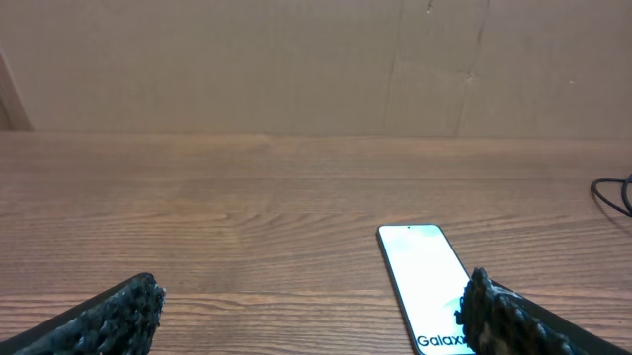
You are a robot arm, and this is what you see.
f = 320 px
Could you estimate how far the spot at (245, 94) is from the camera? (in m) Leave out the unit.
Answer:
0.583
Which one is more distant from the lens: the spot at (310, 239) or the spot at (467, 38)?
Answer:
spot at (467, 38)
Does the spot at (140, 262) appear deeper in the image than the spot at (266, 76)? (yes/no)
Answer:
no
